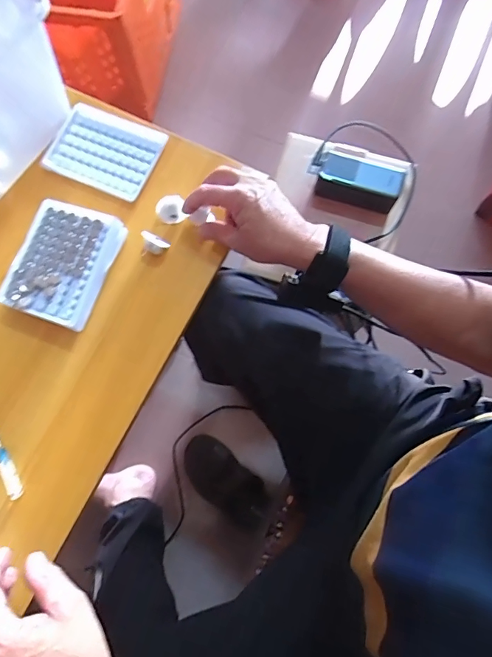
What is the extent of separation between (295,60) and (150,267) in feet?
3.629

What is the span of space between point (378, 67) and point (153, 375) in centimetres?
132.9

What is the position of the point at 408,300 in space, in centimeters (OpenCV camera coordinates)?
(16.2, -2.8, 44.0)

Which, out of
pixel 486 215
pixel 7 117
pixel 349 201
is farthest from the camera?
pixel 486 215

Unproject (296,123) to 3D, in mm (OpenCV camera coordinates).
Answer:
(166, -671, 1429)

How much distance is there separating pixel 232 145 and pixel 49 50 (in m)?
0.713

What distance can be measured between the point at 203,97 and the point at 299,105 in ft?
1.083

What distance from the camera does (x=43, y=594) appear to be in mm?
321

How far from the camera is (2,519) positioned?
42.4 cm

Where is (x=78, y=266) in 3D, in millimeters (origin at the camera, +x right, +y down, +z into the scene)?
(-183, -67, 466)

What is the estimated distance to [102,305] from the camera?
19.42 inches

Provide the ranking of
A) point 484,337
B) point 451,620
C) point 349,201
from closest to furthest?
point 451,620 → point 484,337 → point 349,201

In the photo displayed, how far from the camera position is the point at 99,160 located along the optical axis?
0.523 metres

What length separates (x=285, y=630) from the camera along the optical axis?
50.3 centimetres

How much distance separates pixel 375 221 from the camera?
27.46 inches

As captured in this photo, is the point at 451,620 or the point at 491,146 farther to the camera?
the point at 491,146

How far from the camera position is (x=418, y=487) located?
38.1cm

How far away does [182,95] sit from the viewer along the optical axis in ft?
3.854

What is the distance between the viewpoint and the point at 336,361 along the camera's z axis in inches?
19.69

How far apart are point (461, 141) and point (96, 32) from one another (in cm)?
94.9

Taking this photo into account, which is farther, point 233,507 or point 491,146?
point 491,146

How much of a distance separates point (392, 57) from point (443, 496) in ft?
4.638

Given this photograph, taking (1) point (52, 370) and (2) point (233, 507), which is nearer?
(1) point (52, 370)
